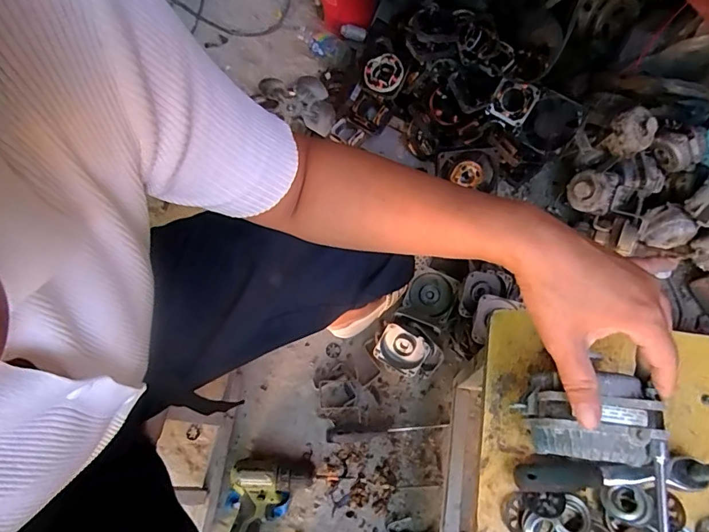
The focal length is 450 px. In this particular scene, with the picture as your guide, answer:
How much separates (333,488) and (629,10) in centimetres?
111.1

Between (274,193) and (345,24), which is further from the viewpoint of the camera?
(345,24)

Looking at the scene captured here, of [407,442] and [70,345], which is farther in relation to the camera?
[407,442]

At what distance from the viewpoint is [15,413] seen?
0.222 metres

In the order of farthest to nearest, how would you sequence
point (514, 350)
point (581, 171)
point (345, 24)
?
point (345, 24) > point (581, 171) > point (514, 350)

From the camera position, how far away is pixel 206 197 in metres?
0.303

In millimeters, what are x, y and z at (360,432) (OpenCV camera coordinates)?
(11, 291, 783)

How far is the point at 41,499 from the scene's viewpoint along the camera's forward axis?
0.273 m

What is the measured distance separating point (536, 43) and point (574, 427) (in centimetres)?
87.7

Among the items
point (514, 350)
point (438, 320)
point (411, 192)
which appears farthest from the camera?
point (438, 320)

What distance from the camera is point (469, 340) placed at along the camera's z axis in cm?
75.3

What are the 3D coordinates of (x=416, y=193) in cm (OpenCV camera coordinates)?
(4.6, -5.4, 33.2)

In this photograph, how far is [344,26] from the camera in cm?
102.7

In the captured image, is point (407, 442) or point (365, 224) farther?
point (407, 442)

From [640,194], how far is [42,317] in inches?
37.74

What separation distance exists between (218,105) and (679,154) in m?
0.880

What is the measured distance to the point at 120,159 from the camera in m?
0.221

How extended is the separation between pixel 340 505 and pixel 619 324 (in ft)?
2.111

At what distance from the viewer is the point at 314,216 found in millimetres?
367

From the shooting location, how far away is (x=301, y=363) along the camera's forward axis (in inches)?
33.86

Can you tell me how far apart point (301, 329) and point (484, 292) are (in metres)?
0.379

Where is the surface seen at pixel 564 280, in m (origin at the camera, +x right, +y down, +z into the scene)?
(0.137, 0.010, 0.292)

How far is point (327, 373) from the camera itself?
850mm
